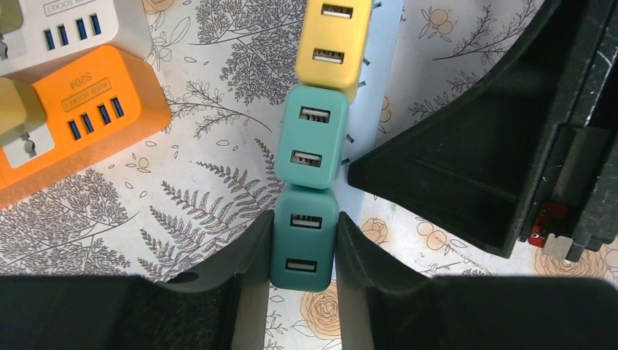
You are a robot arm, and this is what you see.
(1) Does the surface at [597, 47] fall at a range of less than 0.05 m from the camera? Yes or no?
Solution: No
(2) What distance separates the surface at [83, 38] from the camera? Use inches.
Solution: 7 in, roughly.
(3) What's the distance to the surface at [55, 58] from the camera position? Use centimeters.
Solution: Approximately 18 cm.
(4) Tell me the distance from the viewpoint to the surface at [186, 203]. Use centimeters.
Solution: 21 cm.
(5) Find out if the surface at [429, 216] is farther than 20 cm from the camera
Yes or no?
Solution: No
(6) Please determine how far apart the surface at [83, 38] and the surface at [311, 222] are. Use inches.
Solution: I get 7 in.
